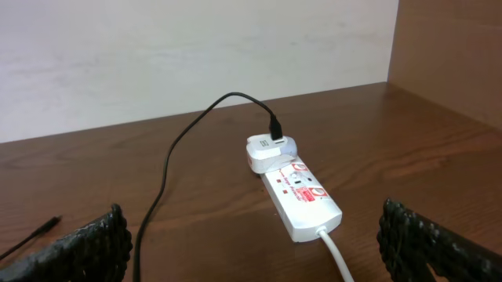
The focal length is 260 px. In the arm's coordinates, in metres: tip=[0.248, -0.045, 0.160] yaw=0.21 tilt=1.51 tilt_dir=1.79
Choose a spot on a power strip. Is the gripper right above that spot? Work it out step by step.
Power strip: pixel (309, 211)
Spot straight below the gripper: below the picture
Gap right in the picture: about 0.057 m
Gap up in the picture: about 0.147 m
Picture right, in the arm's axes = (cos(yaw), sin(yaw)) = (cos(0.21), sin(0.21)) = (0.978, 0.208)
Picture up, in the arm's axes = (-sin(yaw), cos(yaw)) = (-0.208, 0.978)
Move = gap right * picture right + gap up * picture up = 0.057 * (0.978, 0.208) + 0.147 * (-0.208, 0.978) = (0.025, 0.156) m
Target = tip + move = (0.248, -0.045) + (0.025, 0.156) = (0.273, 0.111) m
Length of the move = sqrt(0.025^2 + 0.156^2) = 0.158 m
Lined up (within 0.02 m)? 0.158 >= 0.02, so no
